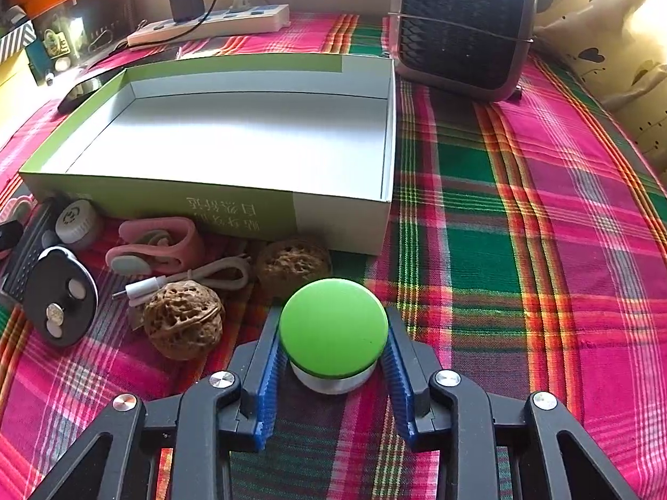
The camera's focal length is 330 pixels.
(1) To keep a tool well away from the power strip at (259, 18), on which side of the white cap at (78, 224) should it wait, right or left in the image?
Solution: Left
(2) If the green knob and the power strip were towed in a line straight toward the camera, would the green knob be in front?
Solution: Yes
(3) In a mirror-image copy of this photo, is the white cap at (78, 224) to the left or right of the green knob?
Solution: Right
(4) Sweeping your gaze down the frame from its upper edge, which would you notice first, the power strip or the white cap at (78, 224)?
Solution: The power strip
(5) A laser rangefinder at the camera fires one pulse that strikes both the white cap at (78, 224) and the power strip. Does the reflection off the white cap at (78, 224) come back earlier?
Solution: Yes
